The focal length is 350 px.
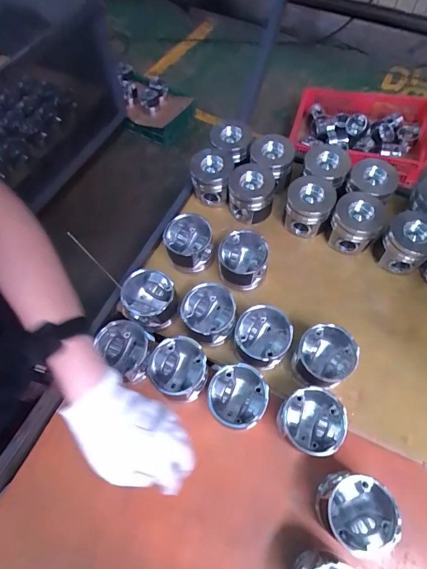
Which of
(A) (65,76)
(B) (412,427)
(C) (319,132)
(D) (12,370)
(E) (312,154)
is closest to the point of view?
(D) (12,370)

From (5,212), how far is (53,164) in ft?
3.74

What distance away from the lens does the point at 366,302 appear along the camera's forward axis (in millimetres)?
664

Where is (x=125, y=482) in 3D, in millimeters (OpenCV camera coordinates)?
(-94, 212, 376)

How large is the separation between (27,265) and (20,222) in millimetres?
45

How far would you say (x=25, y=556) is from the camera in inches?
20.86

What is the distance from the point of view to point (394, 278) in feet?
2.29

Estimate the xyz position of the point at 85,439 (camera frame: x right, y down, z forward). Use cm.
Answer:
(-12.8, 15.4, 35.1)

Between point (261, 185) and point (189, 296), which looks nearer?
point (189, 296)

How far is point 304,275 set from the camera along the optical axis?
2.282 ft

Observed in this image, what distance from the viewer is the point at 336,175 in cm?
71.4

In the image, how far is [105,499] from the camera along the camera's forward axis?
0.56 meters

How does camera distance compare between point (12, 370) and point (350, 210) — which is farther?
point (350, 210)

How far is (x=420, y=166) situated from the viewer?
57.86 inches

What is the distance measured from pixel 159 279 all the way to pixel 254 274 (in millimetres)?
177

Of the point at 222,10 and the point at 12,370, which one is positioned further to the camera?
the point at 222,10

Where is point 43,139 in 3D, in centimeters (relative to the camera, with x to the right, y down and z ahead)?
(-63.2, -53.9, 130.6)

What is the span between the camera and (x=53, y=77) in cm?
140.4

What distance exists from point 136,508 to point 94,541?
3.07 inches

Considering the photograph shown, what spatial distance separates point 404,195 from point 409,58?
5.388 feet

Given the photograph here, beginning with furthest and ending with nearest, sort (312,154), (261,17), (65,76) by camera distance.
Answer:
(261,17) > (65,76) > (312,154)

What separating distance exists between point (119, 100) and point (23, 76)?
0.38m

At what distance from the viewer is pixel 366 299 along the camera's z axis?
66.5cm
